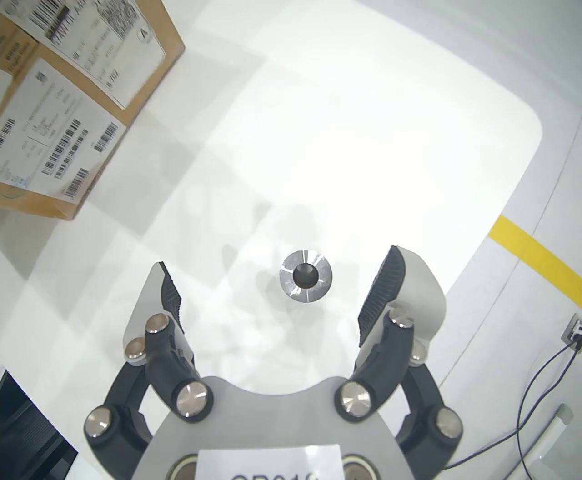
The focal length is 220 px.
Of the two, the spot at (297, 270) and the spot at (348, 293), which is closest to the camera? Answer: The spot at (297, 270).
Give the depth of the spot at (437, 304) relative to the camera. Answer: About 7.9 centimeters.
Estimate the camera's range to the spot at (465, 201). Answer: About 19.3 centimeters.
